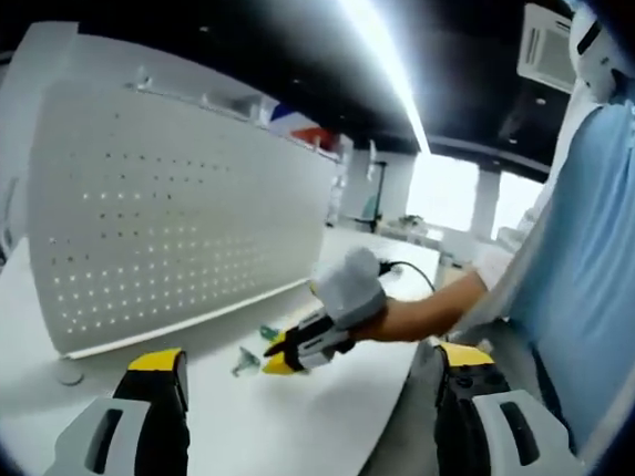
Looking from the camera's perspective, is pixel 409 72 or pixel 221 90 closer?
pixel 409 72

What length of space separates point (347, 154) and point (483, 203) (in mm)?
3274

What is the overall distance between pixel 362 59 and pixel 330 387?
120.90 inches

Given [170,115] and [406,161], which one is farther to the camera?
[406,161]

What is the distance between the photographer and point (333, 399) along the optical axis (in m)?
0.273

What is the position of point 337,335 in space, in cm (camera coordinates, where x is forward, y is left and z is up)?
(24.2, -2.2, -10.7)

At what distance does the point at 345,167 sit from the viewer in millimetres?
5177

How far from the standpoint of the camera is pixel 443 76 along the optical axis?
2.115m

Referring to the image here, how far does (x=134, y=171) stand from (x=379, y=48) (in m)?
2.574

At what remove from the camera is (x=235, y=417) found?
0.207 meters

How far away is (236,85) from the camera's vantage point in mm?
2716

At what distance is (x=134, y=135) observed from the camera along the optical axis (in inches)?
8.39

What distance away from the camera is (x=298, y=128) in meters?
4.262

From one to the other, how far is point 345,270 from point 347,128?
5.006 meters

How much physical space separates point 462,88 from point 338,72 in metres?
1.689

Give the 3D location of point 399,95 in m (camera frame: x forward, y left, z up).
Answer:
(2.945, -1.260, 2.148)

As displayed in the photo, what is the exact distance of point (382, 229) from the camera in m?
3.353

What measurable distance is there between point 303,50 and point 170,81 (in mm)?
1619

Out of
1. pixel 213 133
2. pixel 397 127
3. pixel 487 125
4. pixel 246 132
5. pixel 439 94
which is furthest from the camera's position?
pixel 397 127

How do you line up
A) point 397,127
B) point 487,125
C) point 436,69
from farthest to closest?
point 397,127 > point 487,125 > point 436,69

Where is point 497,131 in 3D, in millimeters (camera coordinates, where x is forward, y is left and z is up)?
(2987, -3245, 1916)

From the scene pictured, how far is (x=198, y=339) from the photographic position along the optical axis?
335 mm

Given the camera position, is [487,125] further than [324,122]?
No
